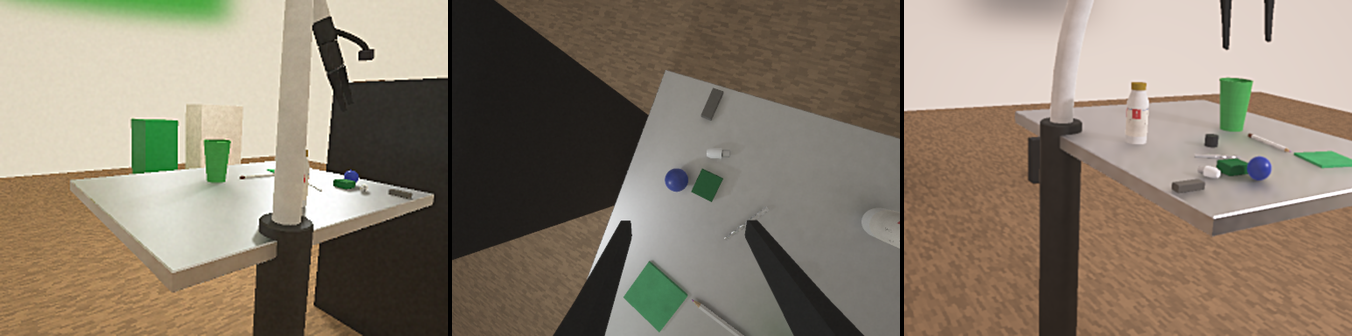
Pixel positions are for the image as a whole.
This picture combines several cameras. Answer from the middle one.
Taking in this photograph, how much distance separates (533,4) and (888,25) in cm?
222.0

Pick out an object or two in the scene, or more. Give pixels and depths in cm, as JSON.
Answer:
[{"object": "plug", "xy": [718, 153], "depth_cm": 30.0}, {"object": "ball", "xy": [676, 179], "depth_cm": 29.3}, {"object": "pencil", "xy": [717, 319], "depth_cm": 30.7}, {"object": "block", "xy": [707, 184], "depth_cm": 30.2}, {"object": "tile", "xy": [655, 296], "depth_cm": 33.6}]

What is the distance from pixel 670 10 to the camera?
1.15 metres

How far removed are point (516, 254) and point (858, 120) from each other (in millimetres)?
2347

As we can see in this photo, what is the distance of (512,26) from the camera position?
0.40 metres

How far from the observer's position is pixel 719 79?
1073 mm

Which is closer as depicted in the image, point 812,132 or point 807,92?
point 812,132

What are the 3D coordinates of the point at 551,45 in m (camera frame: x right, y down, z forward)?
(-0.326, -0.319, 0.486)

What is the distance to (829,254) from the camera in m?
0.28

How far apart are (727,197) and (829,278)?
18.7cm

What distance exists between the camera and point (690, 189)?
32.8 centimetres

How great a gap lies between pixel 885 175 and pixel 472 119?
2.475ft

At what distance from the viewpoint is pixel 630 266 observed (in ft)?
1.16

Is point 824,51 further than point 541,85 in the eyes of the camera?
Yes

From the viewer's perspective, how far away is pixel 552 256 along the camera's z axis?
134.3 centimetres

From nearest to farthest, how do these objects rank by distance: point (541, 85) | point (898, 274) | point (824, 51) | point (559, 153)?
point (898, 274), point (541, 85), point (559, 153), point (824, 51)

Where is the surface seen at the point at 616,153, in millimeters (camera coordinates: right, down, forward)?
(-308, -75, 970)

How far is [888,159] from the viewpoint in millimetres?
261
